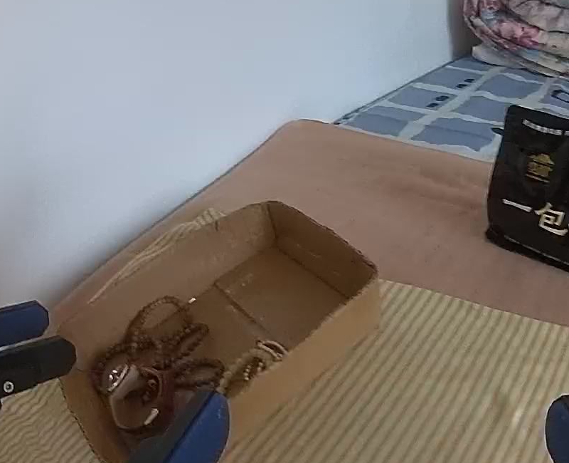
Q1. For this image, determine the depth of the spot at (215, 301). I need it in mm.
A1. 422 millimeters

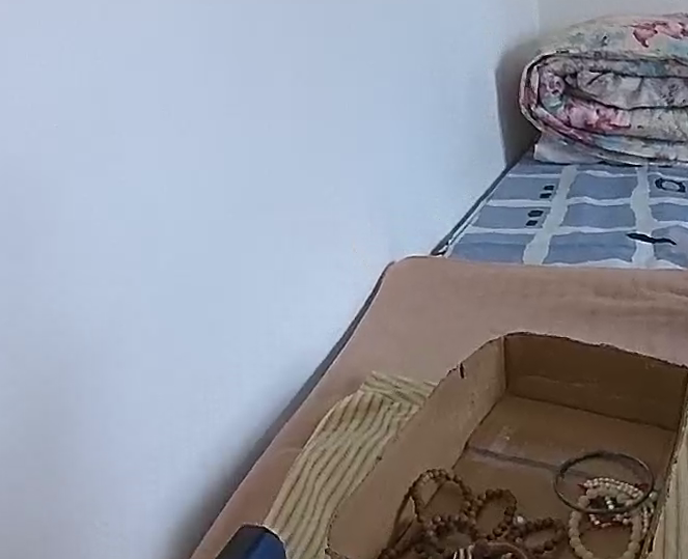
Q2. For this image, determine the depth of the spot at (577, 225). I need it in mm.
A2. 940 millimeters

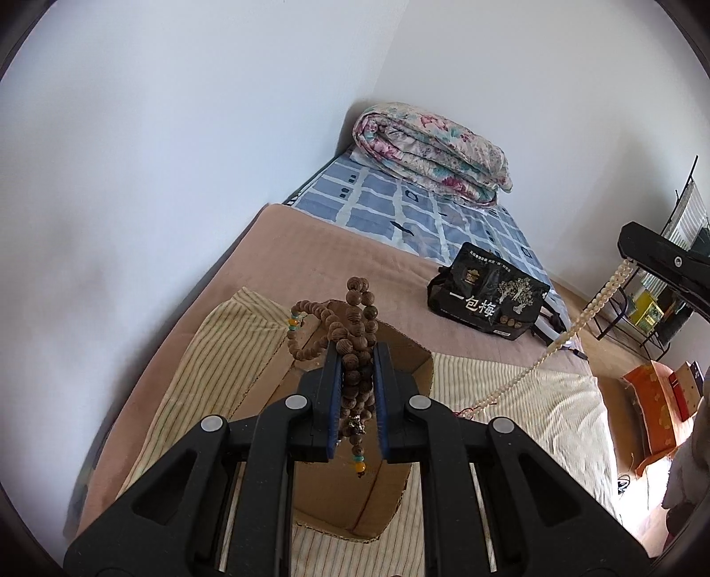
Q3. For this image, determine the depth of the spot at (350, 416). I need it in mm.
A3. 111 millimeters

